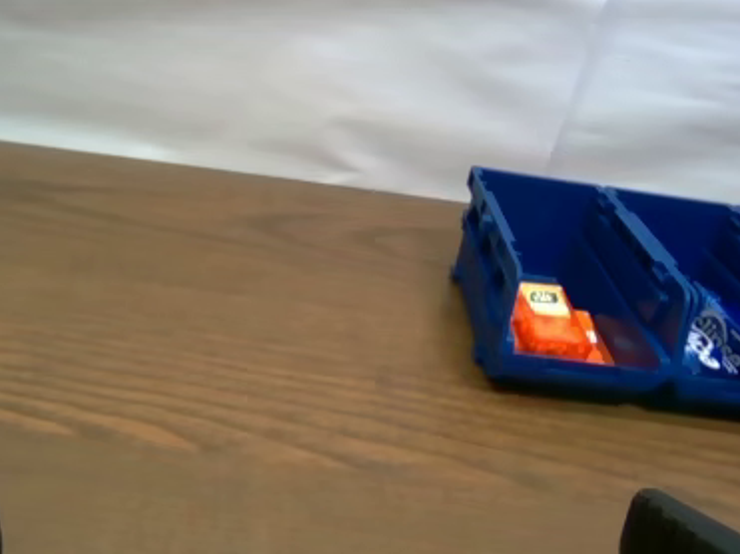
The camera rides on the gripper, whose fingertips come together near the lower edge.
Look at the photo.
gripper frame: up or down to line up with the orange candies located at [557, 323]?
The gripper should go down.
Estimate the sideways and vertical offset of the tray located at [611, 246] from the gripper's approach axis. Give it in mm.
It's 186 millimetres right and 91 millimetres down in the gripper's frame.
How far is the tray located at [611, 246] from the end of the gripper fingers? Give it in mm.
Close to 394 millimetres.
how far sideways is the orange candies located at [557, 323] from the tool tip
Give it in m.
It comes to 0.140 metres right.
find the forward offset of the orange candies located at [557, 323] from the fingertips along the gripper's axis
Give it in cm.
Roughly 27.9 centimetres.
